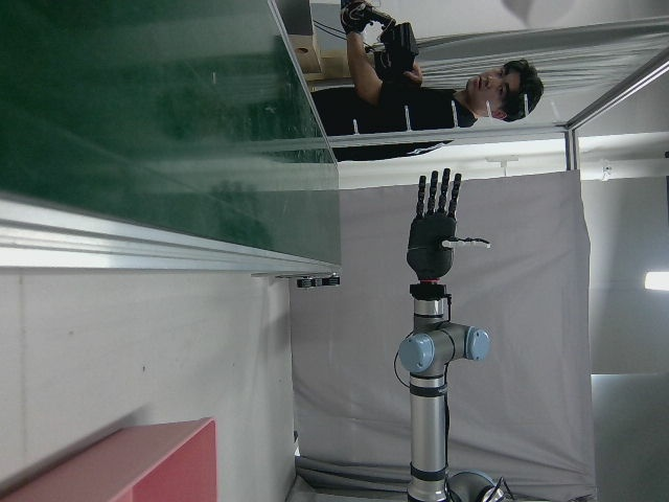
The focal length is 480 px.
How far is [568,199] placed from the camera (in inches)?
58.69

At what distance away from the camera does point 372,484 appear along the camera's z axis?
1519 mm

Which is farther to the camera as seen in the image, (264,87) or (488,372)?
(488,372)

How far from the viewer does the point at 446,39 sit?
2517mm

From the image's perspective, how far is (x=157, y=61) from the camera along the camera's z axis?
217 millimetres

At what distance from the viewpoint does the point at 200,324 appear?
805mm

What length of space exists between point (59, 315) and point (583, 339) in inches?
57.38

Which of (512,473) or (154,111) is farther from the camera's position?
(512,473)

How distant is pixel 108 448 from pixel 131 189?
15.37 inches

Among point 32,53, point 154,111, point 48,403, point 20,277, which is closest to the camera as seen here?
point 32,53

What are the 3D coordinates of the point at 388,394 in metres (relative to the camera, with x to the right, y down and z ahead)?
(0.168, 0.462, 1.548)

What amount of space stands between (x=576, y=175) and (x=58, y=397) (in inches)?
58.91

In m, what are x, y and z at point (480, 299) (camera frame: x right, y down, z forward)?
(0.453, 0.153, 1.513)

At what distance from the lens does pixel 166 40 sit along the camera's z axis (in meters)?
0.228

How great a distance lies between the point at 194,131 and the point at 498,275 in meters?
1.385

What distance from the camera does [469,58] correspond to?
2492 mm

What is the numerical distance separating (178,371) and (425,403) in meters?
0.557

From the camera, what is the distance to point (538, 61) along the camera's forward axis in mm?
2388

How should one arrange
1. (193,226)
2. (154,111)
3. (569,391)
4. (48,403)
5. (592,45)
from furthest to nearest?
(592,45)
(569,391)
(48,403)
(193,226)
(154,111)

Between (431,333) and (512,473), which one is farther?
(512,473)

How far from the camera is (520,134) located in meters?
1.535

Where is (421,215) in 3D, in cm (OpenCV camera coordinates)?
(21.3, -8.7, 119.7)

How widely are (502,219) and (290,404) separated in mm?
885
